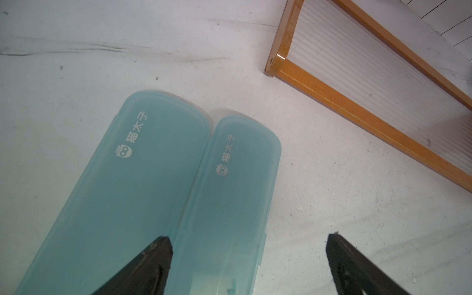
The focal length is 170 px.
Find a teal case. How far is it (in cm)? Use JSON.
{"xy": [140, 197], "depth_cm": 12.3}
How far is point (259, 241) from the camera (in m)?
0.148
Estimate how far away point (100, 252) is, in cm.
11.1
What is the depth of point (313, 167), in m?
0.199
